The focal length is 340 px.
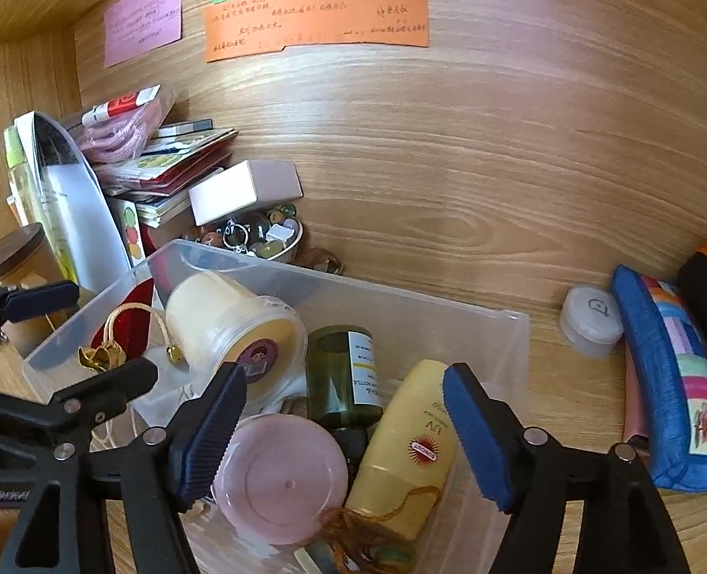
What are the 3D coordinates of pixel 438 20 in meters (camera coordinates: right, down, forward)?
(0.065, -0.197, 0.186)

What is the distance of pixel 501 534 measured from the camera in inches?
3.07

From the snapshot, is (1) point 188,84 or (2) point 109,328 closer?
(2) point 109,328

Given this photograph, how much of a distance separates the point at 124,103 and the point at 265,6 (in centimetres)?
16.1

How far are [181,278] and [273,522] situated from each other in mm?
210

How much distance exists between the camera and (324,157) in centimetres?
28.2

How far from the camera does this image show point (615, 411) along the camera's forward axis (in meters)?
0.185

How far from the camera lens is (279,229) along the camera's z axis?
0.917 ft

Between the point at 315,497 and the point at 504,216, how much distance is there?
0.810 feet

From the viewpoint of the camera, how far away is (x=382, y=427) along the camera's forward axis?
0.531 feet

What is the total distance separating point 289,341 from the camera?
17.8cm

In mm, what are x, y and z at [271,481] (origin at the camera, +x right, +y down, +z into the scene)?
(-33, 80, 119)

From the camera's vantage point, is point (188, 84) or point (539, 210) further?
point (188, 84)

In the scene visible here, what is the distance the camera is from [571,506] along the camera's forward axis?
0.138 meters

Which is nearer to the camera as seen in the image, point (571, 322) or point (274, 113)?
point (571, 322)

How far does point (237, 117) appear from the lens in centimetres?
28.2

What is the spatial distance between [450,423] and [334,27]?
0.292 metres

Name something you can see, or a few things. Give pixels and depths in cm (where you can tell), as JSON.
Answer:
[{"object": "yellow UV tube", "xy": [411, 445], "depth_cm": 15.0}, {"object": "clear plastic bin", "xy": [403, 304]}, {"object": "cream tub", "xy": [229, 326], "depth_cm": 14.9}, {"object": "pink round case", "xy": [283, 478], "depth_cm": 12.2}, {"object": "green bottle", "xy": [346, 375], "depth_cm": 17.3}, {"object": "blue pouch", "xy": [675, 375]}]
